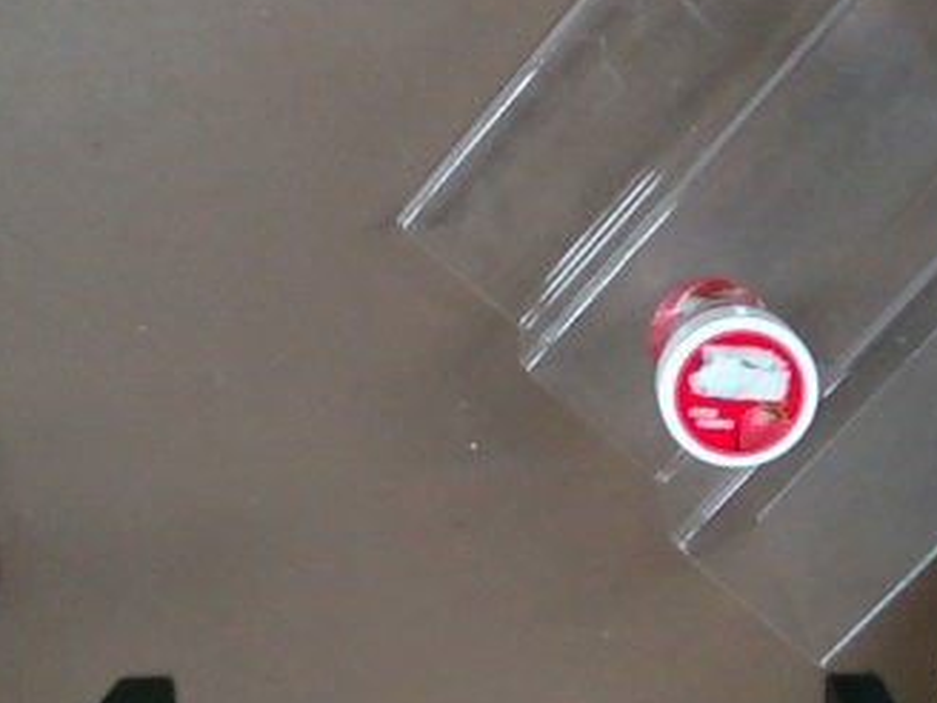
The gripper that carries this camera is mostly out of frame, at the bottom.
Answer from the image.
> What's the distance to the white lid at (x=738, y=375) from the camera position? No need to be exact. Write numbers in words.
Three hundred seventy-four millimetres
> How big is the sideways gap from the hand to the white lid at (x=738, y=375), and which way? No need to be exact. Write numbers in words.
Right sixty-four millimetres
